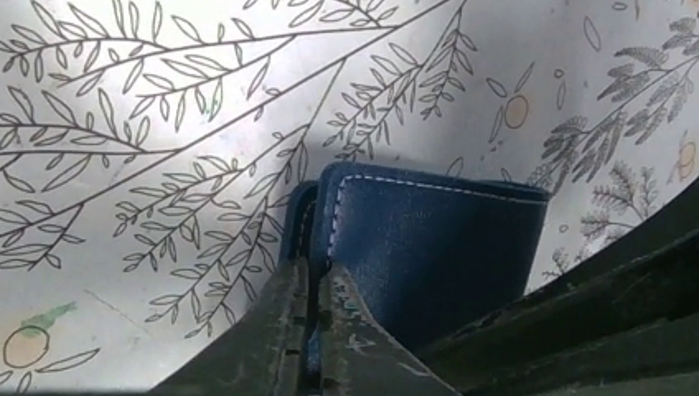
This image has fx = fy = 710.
Could you check if the surface at [127, 55] is closer to the camera than 10 in? (yes/no)

yes

What's the 3D distance the surface at [526, 235] to the surface at [127, 55]?

4.4 in

Between the surface at [526, 235] and the surface at [154, 114], which is nearer the lens?

the surface at [154, 114]

What depth does the camera see the surface at [564, 393] at?

5.5 in

Is the surface at [483, 268] out past 4 in from the camera? (yes/no)

yes

Need depth of the surface at [530, 233] from the camera.

7.4 in

Estimate the distance from the camera to the surface at [591, 329].

6.0 in

